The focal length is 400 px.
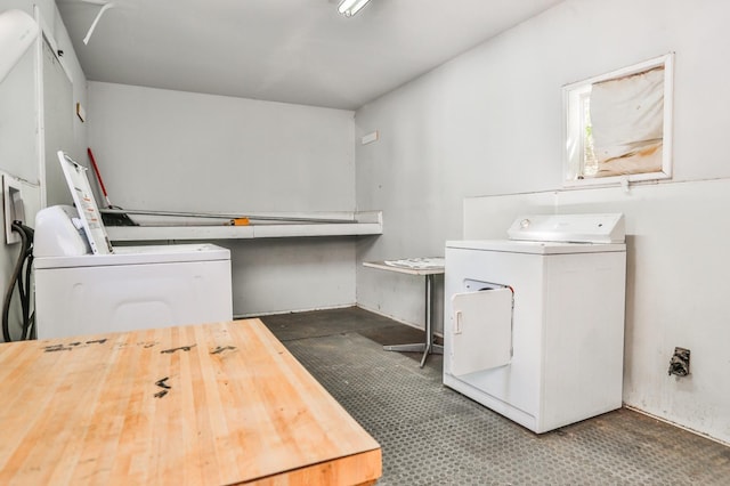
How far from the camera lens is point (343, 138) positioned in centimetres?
514

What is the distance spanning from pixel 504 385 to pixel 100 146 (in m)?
4.17

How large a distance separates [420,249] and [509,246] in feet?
6.30

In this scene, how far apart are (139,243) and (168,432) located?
4142 millimetres

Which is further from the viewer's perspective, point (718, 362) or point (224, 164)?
point (224, 164)

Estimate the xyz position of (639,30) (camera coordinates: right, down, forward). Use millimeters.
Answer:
(1492, -1157, 2188)

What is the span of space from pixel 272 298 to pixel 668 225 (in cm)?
390

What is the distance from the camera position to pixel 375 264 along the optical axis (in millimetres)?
3234

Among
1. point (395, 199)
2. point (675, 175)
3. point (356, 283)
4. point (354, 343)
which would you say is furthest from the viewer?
point (356, 283)

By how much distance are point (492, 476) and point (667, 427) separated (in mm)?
1092

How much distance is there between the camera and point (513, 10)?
2.71 metres

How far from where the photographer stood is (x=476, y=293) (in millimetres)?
2031

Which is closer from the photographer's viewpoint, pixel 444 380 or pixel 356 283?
pixel 444 380

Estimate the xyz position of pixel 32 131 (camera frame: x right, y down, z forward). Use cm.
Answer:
(-170, -57, 206)

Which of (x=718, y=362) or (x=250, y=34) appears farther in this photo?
(x=250, y=34)

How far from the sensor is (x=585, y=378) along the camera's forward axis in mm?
2107

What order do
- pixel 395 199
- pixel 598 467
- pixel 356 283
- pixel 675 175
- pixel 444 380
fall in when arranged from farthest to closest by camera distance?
pixel 356 283 > pixel 395 199 > pixel 444 380 > pixel 675 175 > pixel 598 467

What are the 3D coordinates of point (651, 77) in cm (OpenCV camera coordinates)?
(155, -89, 217)

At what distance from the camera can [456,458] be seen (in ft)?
5.86

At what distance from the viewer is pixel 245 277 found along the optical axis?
4676 mm

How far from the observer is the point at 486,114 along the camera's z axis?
3.19 meters

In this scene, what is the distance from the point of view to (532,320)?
1998mm

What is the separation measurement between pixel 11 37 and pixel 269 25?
2.42m
